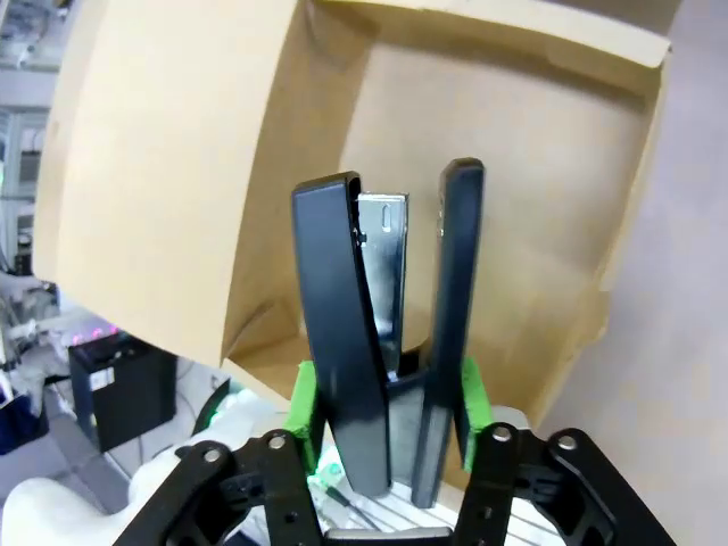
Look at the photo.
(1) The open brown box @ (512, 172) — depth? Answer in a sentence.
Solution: I'd say 23.2 cm.
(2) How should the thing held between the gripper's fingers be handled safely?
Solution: Hold it by its outer black arms and keep anything delicate away from where staples come out.
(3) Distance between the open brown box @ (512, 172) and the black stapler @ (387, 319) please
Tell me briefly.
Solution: Somewhere around 15.9 cm.
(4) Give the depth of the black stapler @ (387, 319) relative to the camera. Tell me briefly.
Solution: 11.8 cm.
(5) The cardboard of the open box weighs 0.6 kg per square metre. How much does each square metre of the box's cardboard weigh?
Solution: Each square metre of the cardboard weighs 0.6 kg.
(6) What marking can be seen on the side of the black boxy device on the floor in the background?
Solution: A small white label
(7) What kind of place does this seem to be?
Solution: It looks like a lab or workshop, with equipment and cables in the background.
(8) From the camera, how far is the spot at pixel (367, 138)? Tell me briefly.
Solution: Looks like 26.8 cm.
